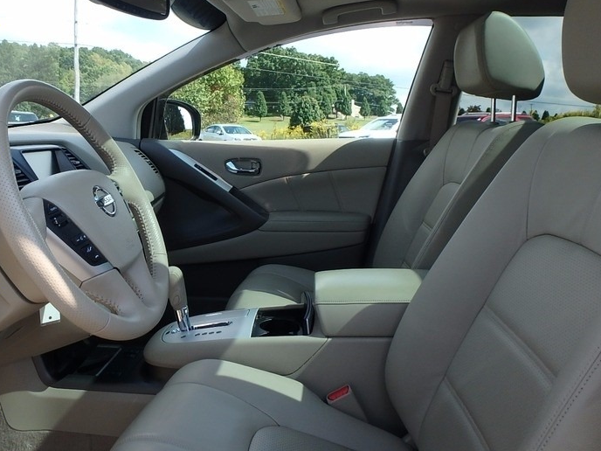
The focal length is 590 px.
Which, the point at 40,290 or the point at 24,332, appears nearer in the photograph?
the point at 40,290

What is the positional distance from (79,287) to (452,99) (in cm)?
202

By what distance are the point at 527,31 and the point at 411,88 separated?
71cm

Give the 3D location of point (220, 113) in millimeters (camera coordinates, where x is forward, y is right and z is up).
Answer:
(2684, -374, 524)

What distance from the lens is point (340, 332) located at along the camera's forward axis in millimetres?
1448

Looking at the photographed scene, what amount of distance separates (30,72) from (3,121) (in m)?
0.71

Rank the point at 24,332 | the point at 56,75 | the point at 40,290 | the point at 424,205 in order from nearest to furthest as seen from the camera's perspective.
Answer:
the point at 40,290
the point at 24,332
the point at 56,75
the point at 424,205

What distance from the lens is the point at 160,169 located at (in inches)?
101

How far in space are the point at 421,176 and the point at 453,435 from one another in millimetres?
1452

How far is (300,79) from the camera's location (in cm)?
261

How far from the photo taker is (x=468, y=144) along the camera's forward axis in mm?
2137

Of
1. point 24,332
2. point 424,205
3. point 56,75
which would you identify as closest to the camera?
point 24,332

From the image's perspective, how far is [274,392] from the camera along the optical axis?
128cm

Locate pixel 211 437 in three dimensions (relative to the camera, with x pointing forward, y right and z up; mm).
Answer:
(1090, -164, -385)

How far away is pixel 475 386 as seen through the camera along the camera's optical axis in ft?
3.60

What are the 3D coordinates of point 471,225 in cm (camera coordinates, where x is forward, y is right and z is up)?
(130, 37, 0)

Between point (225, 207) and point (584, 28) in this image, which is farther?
point (225, 207)

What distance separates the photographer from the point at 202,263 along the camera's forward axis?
2614 mm

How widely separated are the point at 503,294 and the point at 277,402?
1.66 feet

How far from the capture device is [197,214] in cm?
264

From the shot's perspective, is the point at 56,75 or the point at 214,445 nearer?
the point at 214,445

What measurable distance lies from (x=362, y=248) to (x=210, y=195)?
73cm

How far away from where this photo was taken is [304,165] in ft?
9.10
